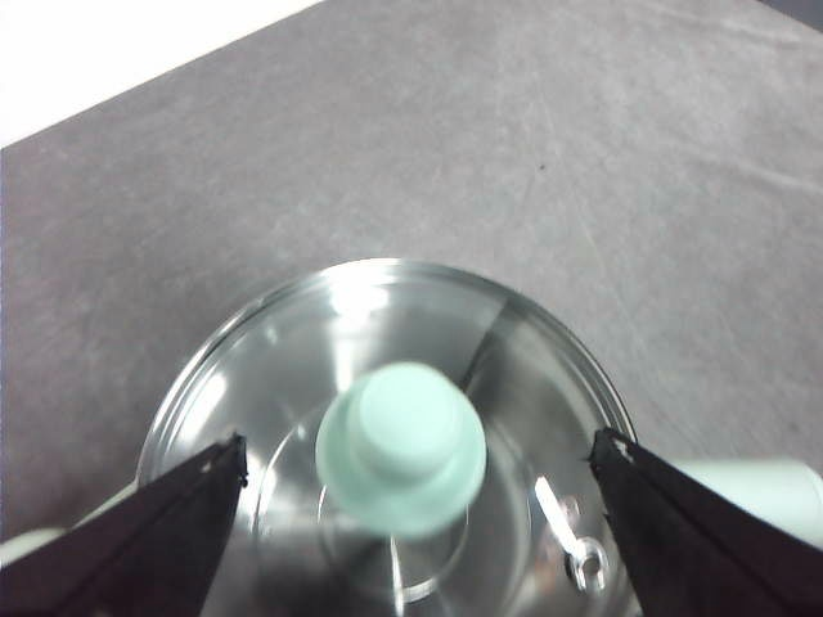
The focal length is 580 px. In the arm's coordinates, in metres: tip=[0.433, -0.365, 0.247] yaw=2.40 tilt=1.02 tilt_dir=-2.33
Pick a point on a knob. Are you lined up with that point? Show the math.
Knob: at (400, 442)
Going straight down, the gripper lands at: (421, 518)
Error right in the image ≈ -0.005 m
Error up in the image ≈ 0.013 m
Image right, in the arm's axes = (cos(yaw), sin(yaw)) = (cos(2.40), sin(2.40)) = (-0.737, 0.675)
Image up, in the arm's axes = (-sin(yaw), cos(yaw)) = (-0.675, -0.737)
Move = error right × image right + error up × image up = -0.005 × (-0.737, 0.675) + 0.013 × (-0.675, -0.737) = (-0.005, -0.013) m
New position = tip + move = (0.433, -0.365) + (-0.005, -0.013) = (0.428, -0.378) m
Distance to move = √((-0.005)² + (-0.013)²) = 0.014 m
Lined up (within 0.02 m)? 0.014 < 0.02, so yes
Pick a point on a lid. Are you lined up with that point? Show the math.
Lid: at (283, 373)
Going straight down, the gripper lands at: (421, 518)
Error right in the image ≈ -0.050 m
Error up in the image ≈ 0.062 m
Image right, in the arm's axes = (cos(yaw), sin(yaw)) = (cos(2.40), sin(2.40)) = (-0.737, 0.675)
Image up, in the arm's axes = (-sin(yaw), cos(yaw)) = (-0.675, -0.737)
Move = error right × image right + error up × image up = -0.050 × (-0.737, 0.675) + 0.062 × (-0.675, -0.737) = (-0.005, -0.079) m
New position = tip + move = (0.433, -0.365) + (-0.005, -0.079) = (0.428, -0.444) m
Distance to move = √((-0.005)² + (-0.079)²) = 0.079 m
Lined up (within 0.02 m)? 0.079 ≥ 0.02, so no
